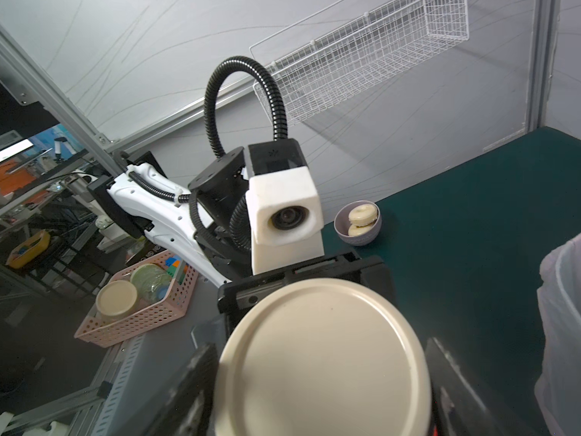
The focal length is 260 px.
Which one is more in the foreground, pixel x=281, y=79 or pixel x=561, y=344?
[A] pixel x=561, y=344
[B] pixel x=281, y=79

A

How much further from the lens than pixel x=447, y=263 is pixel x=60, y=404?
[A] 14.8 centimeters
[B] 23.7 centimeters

A

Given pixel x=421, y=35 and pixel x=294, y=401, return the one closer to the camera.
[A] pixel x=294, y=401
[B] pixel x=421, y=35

A

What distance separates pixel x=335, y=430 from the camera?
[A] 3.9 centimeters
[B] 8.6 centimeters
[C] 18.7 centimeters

B

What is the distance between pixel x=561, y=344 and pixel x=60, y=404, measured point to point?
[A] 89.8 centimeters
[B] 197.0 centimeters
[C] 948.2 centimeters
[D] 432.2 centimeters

A

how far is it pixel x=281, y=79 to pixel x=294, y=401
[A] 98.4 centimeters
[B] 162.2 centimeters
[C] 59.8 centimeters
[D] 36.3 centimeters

C

